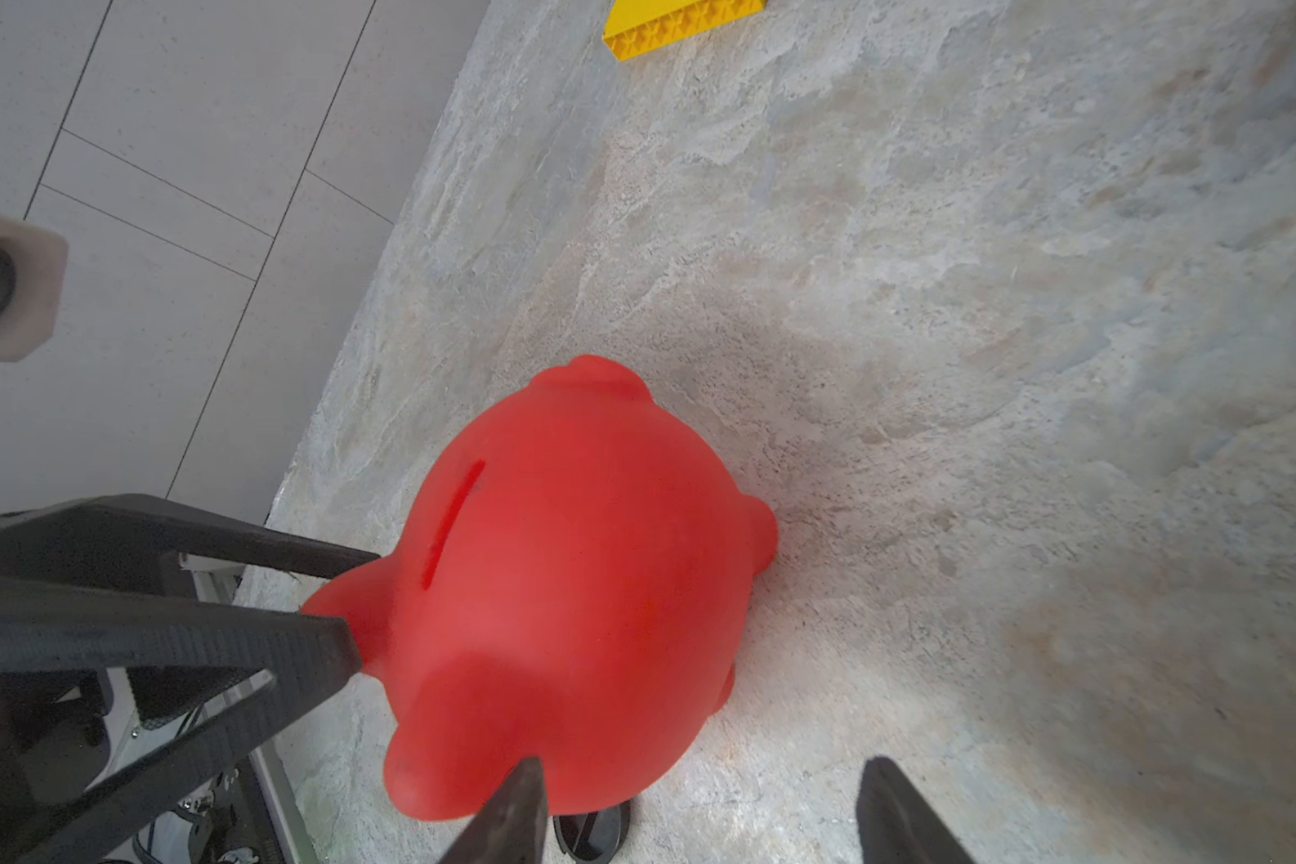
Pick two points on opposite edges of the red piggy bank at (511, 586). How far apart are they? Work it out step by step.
Actual size: about 9.3 cm
Edges: (418, 495), (682, 753)
Size in the image = sqrt((682 - 418)^2 + (753 - 495)^2) = 369 px
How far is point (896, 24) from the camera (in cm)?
22.3
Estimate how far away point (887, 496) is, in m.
0.184
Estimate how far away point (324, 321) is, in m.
0.519
